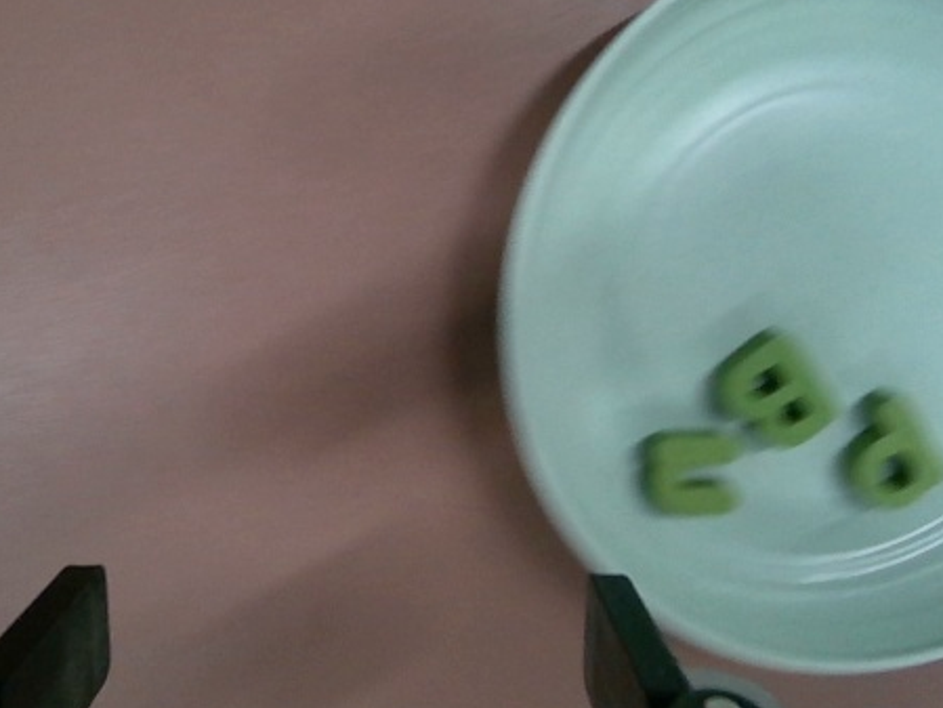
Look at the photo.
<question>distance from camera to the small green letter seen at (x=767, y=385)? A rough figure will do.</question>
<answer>roughly 9 in</answer>
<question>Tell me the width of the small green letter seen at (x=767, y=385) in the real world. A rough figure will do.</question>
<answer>roughly 1 in</answer>
